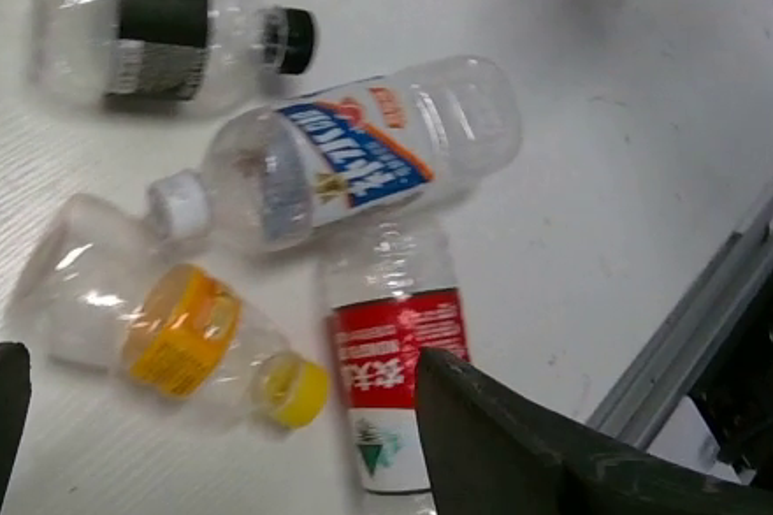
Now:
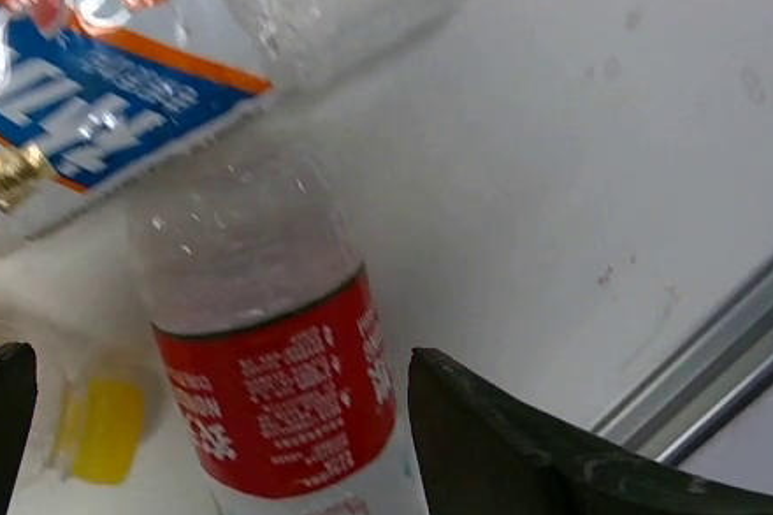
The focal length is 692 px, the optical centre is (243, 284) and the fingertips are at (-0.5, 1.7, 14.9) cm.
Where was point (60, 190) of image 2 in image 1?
[344, 201]
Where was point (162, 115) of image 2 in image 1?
[395, 176]
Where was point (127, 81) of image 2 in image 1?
[383, 157]
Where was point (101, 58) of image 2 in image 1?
[374, 144]
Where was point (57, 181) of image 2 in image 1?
[346, 195]
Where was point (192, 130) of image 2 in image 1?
[402, 191]
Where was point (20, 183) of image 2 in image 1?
[331, 190]
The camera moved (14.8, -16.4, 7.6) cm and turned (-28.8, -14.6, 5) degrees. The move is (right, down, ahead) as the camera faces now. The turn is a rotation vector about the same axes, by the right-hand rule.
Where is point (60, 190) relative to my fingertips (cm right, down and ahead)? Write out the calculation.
In image 1: (344, 201)
Lens distortion: small
With the camera's turn undone = (344, 201) rotated by (28.8, 14.6, -5) degrees = (559, -263)
Disparity in x = 559 − 60 = 499 px
Pixels from centre = 559 − 243 = 316 px
Depth = (focal length × move right − pixels from centre × move ahead) ÷ disparity = (692 × 14.8 − 316 × 7.6) ÷ 499 = (10241.6 − 2401.6) ÷ 499 = 7840 ÷ 499 = 15.7 cm
Right of the camera = (x − centre x) × depth ÷ focal length = (60 − 243) × 15.7 ÷ 692 = -4.2 cm
Down from the camera = (y − centre y) × depth ÷ focal length = (190 − 284) × 15.7 ÷ 692 = -2.1 cm
Offset = (right, down, depth) − fingertips = (-4.2, -2.1, 15.7) − (-0.5, 1.7, 14.9) = (-3.7, -3.8, 0.8) cm
Is that point where the fingertips would close? no
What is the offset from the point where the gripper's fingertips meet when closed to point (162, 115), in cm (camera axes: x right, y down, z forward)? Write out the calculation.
In image 1: (395, 176)
Lens distortion: small
With the camera's turn undone = (395, 176) rotated by (28.8, 14.6, -5) degrees = (639, -323)
Disparity in x = 639 − 162 = 477 px
Pixels from centre = 639 − 243 = 396 px
Depth = (focal length × move right − pixels from centre × move ahead) ÷ disparity = (692 × 14.8 − 396 × 7.6) ÷ 477 = (10241.6 − 3009.6) ÷ 477 = 7232 ÷ 477 = 15.2 cm
Right of the camera = (x − centre x) × depth ÷ focal length = (162 − 243) × 15.2 ÷ 692 = -1.8 cm
Down from the camera = (y − centre y) × depth ÷ focal length = (115 − 284) × 15.2 ÷ 692 = -3.7 cm
Offset = (right, down, depth) − fingertips = (-1.8, -3.7, 15.2) − (-0.5, 1.7, 14.9) = (-1.3, -5.4, 0.3) cm
Is that point where the fingertips would close? no
